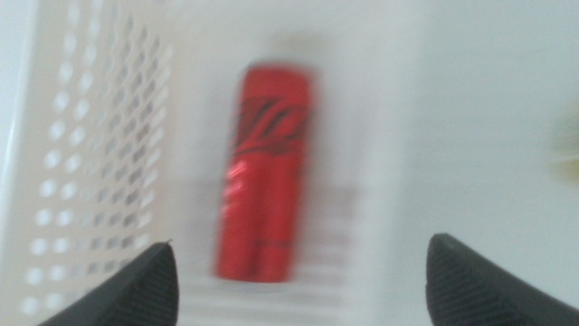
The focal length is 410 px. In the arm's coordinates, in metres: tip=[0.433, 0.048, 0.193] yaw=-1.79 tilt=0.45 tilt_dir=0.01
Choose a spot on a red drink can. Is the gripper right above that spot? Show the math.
Red drink can: at (263, 172)
Going straight down, the gripper lands at: (326, 223)
Gap right in the image: about -0.035 m
Gap up in the image: about 0.036 m
Image right, in the arm's axes = (cos(yaw), sin(yaw)) = (cos(-1.79), sin(-1.79)) = (-0.217, -0.976)
Image up, in the arm's axes = (-sin(yaw), cos(yaw)) = (0.976, -0.217)
Move = gap right * image right + gap up * image up = -0.035 * (-0.217, -0.976) + 0.036 * (0.976, -0.217) = (0.043, 0.026) m
Target = tip + move = (0.433, 0.048) + (0.043, 0.026) = (0.476, 0.074) m
Length of the move = sqrt(0.043^2 + 0.026^2) = 0.050 m
Lined up (within 0.02 m)? 0.050 >= 0.02, so no
